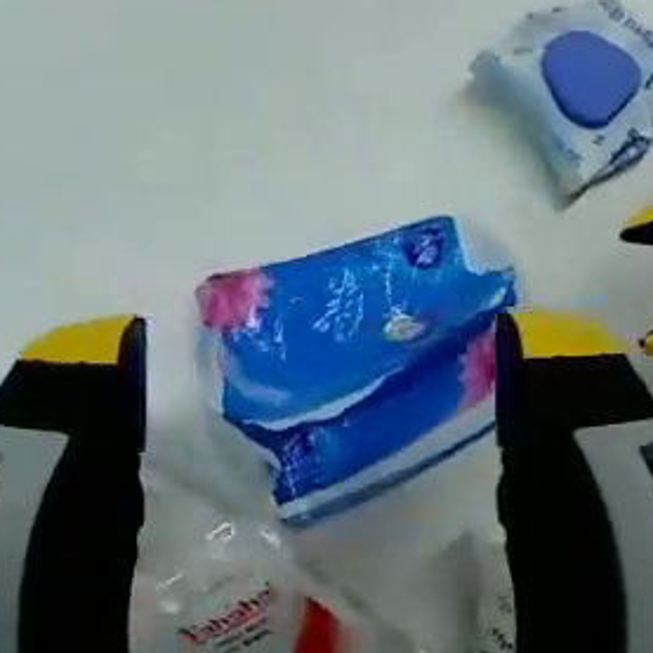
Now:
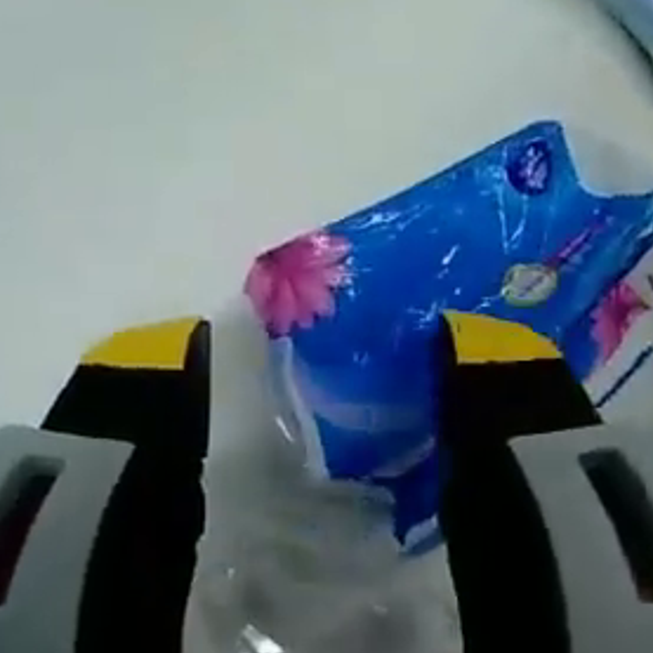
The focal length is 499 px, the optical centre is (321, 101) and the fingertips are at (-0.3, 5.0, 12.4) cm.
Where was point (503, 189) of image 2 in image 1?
[397, 261]
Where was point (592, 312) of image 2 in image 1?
[461, 358]
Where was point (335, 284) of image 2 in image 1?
[263, 307]
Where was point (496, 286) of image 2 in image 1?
[379, 327]
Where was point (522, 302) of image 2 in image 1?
[397, 341]
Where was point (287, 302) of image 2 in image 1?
[223, 309]
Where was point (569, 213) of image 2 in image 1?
[450, 284]
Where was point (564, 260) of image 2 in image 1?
[438, 316]
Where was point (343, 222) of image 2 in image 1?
[271, 266]
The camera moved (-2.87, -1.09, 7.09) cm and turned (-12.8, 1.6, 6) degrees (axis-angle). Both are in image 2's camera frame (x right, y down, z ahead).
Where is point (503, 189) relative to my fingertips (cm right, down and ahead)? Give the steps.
Same point in image 1: (397, 261)
Lens distortion: small
Without the rotation = (397, 261) rotated by (12.8, -1.6, -6) degrees = (390, 137)
Shift in x = 390 − 503 = -113 px
Pixels from centre = 390 − 321 = 69 px
Depth = (focal length × move right − pixels from centre × move ahead) ÷ shift = (499 × (-2.87) − 69 × 7.09) ÷ (-113) = (-1432.13 − 489.21) ÷ (-113) = -1921.34 ÷ (-113) = 17.0 cm
Right of the camera ≈ 6.6 cm
Down from the camera ≈ 3.2 cm
From the fingertips = (right, down, depth) − fingertips = (6.6, 3.2, 17.0) − (-0.3, 5.0, 12.4) = (6.9, -1.8, 4.6) cm
If I closed now, would that point be between the fingertips? no
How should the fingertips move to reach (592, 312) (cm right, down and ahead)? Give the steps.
Same point in image 1: (461, 358)
Lens distortion: too large to triangulate
Estimated depth ≈ 14.1 cm
Right of the camera ≈ 9.3 cm
Down from the camera ≈ 7.2 cm
From the fingertips = (right, down, depth) − fingertips = (9.3, 7.2, 14.1) − (-0.3, 5.0, 12.4) = (9.6, 2.2, 1.7) cm
If I closed now, would that point be between the fingertips? no
